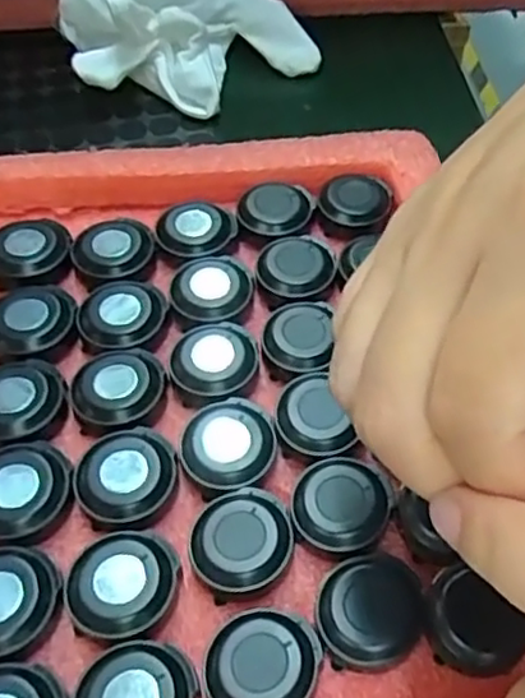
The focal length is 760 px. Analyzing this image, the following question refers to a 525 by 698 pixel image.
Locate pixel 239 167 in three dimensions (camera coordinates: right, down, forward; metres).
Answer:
(-0.008, -0.073, 0.306)

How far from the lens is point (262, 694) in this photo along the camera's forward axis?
0.640 ft

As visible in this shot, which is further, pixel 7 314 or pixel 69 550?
pixel 7 314

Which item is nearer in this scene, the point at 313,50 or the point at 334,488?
the point at 334,488

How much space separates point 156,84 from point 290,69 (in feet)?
0.221

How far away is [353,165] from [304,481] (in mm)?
139

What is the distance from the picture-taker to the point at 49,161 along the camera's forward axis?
31.0 cm

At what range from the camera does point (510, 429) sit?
12.7 cm

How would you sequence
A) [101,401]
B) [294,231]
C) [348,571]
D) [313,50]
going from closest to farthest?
1. [348,571]
2. [101,401]
3. [294,231]
4. [313,50]

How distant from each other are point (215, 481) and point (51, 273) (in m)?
0.104

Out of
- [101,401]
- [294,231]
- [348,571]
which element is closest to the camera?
[348,571]

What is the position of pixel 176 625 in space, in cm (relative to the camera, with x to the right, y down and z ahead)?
(-2.3, 7.8, 21.9)

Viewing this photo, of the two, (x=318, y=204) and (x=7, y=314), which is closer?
(x=7, y=314)

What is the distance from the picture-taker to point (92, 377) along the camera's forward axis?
0.253 metres

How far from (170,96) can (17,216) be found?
0.354ft

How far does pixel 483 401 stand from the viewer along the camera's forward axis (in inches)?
5.02

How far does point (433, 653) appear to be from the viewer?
8.22 inches

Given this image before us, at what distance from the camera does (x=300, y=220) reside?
0.963 feet

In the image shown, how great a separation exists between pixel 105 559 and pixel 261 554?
4.3cm

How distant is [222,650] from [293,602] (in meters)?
0.026

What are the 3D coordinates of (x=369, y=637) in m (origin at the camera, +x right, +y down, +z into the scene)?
(0.029, 0.077, 0.203)

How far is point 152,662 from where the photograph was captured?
201 millimetres

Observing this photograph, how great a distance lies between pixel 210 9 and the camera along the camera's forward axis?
388mm
